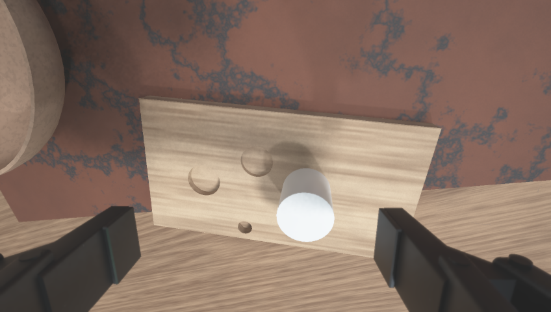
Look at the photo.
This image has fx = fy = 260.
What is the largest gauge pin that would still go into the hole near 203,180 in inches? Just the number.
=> 1
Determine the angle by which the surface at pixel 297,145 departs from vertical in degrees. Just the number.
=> 90
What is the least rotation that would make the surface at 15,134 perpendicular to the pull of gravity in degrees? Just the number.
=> 37
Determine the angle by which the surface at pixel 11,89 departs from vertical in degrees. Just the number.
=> 90
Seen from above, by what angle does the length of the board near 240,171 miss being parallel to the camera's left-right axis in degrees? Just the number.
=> 4
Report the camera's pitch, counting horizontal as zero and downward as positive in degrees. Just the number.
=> 68
